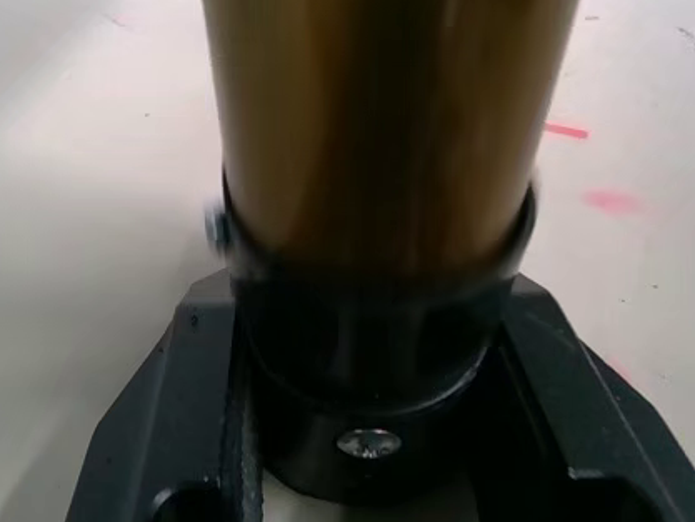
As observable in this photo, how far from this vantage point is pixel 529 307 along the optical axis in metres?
0.076

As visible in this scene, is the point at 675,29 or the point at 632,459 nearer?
the point at 632,459

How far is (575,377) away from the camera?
6.8 centimetres

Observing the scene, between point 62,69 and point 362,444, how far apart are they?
4.38 inches

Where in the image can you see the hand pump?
(394, 29)

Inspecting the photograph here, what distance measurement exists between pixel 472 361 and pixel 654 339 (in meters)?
0.051

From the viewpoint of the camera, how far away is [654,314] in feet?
0.363

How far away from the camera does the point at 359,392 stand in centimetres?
6.7

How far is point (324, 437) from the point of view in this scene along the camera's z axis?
7.2cm

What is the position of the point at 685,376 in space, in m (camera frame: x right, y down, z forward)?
(0.050, 0.017, 0.104)

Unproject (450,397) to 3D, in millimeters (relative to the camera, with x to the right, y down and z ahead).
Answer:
(11, 14, 71)

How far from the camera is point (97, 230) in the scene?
0.110 m

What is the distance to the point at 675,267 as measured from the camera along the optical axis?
0.117m

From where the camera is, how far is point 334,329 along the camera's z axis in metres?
0.062

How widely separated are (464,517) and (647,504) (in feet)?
0.099

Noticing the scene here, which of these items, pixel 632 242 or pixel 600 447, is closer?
pixel 600 447

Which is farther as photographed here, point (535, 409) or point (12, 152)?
point (12, 152)
